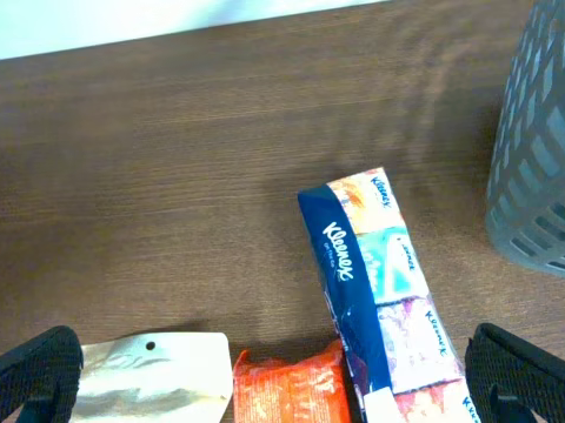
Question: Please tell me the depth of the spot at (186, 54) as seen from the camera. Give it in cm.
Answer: Approximately 46.8 centimeters.

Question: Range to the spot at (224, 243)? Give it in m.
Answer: Somewhere near 0.357 meters.

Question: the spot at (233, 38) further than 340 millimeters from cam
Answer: yep

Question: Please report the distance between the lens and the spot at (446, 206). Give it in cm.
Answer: Maybe 34.2 centimeters.

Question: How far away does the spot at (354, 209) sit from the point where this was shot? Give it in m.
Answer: It's roughly 0.290 meters from the lens.

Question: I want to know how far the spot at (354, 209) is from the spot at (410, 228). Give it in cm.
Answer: About 7.7 centimeters, straight-line.

